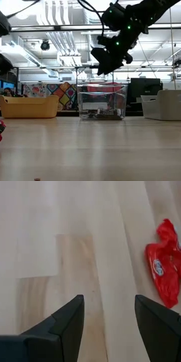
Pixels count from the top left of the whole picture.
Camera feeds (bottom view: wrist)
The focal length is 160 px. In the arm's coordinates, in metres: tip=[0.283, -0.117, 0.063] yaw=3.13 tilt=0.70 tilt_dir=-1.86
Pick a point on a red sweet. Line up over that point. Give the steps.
Red sweet: pixel (169, 271)
Going straight down, the gripper lands at: (90, 310)
Gap right in the picture ~ 0.086 m
Gap up in the picture ~ 0.043 m
Picture right, in the arm's axes = (cos(yaw), sin(yaw)) = (cos(3.13), sin(3.13)) = (-1.000, 0.012)
Picture up, in the arm's axes = (-sin(yaw), cos(yaw)) = (-0.012, -1.000)
Move = gap right * picture right + gap up * picture up = 0.086 * (-1.000, 0.012) + 0.043 * (-0.012, -1.000) = (-0.087, -0.042) m
New position = tip + move = (0.283, -0.117) + (-0.087, -0.042) = (0.196, -0.159) m
Distance to move = sqrt((-0.087)**2 + (-0.042)**2) = 0.097 m
Lined up already (within 0.02 m)? 0.097 >= 0.02, so no
